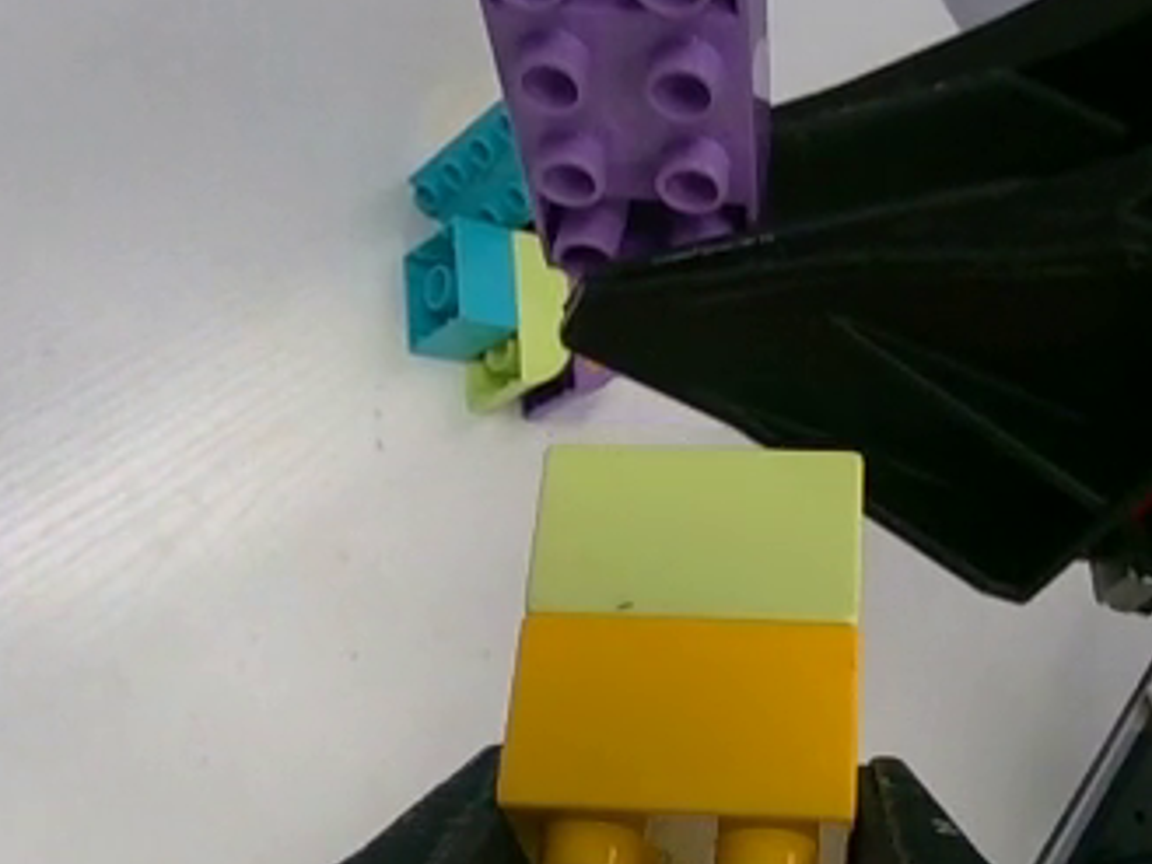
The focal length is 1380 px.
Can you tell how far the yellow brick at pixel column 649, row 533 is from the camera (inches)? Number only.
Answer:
5.1
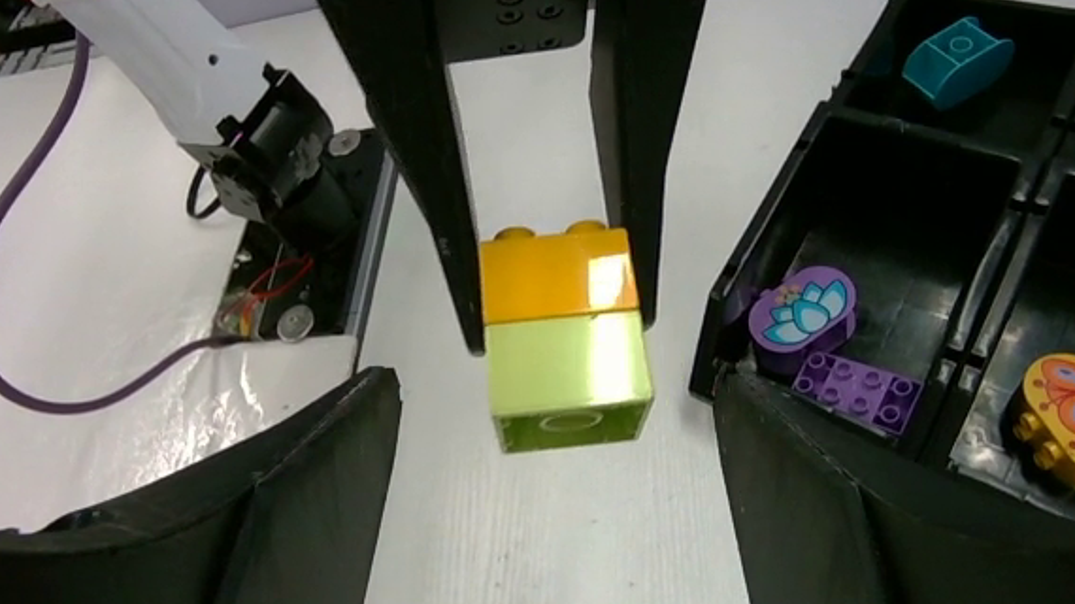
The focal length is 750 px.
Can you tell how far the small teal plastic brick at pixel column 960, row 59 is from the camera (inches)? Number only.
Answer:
18.6
